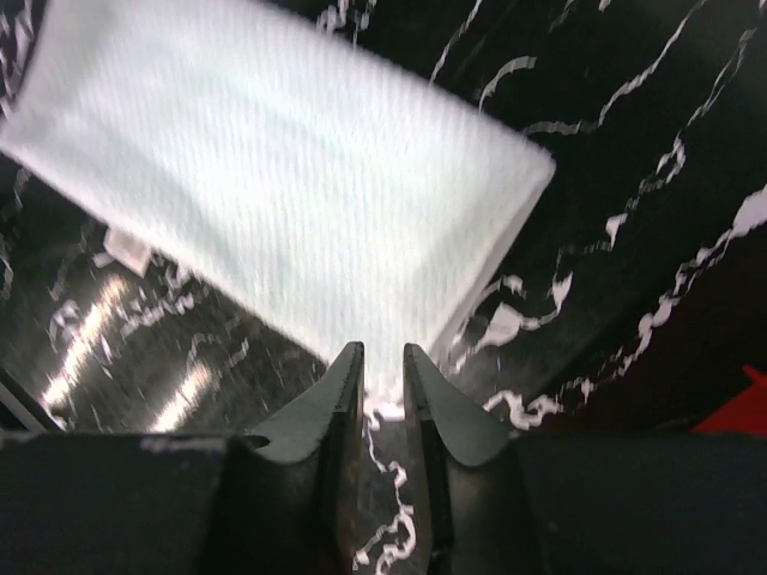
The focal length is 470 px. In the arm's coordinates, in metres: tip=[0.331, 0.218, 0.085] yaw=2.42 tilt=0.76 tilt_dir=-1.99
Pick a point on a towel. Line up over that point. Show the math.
Towel: pixel (337, 192)
Where the gripper would land: (422, 316)
Offset right in the image ≈ -0.039 m
Offset up in the image ≈ 0.055 m
Image right, in the arm's axes = (cos(yaw), sin(yaw)) = (cos(2.42), sin(2.42)) = (-0.751, 0.661)
Image up, in the arm's axes = (-sin(yaw), cos(yaw)) = (-0.661, -0.751)
Move = offset right × image right + offset up × image up = -0.039 × (-0.751, 0.661) + 0.055 × (-0.661, -0.751) = (-0.007, -0.067) m
New position = tip + move = (0.331, 0.218) + (-0.007, -0.067) = (0.324, 0.151) m
Distance to move = √((-0.007)² + (-0.067)²) = 0.067 m
Already lined up (within 0.02 m)? 0.067 ≥ 0.02, so no
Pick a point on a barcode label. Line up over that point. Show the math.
Barcode label: pixel (128, 250)
Where the gripper would land: (422, 316)
Offset right in the image ≈ -0.174 m
Offset up in the image ≈ 0.027 m
Image right, in the arm's axes = (cos(yaw), sin(yaw)) = (cos(2.42), sin(2.42)) = (-0.751, 0.661)
Image up, in the arm's axes = (-sin(yaw), cos(yaw)) = (-0.661, -0.751)
Move = offset right × image right + offset up × image up = -0.174 × (-0.751, 0.661) + 0.027 × (-0.661, -0.751) = (0.113, -0.135) m
New position = tip + move = (0.331, 0.218) + (0.113, -0.135) = (0.444, 0.083) m
Distance to move = √(0.113² + (-0.135)²) = 0.176 m
Already lined up (within 0.02 m)? 0.176 ≥ 0.02, so no
